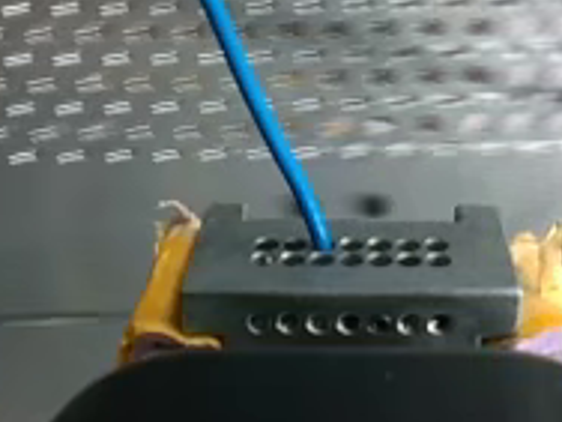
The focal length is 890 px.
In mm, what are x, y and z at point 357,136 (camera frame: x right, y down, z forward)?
(33, -32, 382)

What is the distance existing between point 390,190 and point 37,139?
0.152 meters

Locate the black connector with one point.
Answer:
(345, 270)

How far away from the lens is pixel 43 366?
405 millimetres

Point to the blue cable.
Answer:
(225,28)

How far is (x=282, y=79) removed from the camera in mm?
380

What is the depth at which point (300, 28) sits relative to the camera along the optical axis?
1.232 ft

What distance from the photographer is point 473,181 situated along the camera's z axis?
1.256ft

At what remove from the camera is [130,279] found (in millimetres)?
397

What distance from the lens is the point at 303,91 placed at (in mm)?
380

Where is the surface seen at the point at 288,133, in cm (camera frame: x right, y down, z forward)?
(0.3, -3.3, 38.3)

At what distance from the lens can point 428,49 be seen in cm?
37.5

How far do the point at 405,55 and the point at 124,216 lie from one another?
0.139m

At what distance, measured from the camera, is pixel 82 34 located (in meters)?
0.380

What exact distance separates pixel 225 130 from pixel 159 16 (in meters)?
0.054

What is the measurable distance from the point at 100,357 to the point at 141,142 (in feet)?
0.320
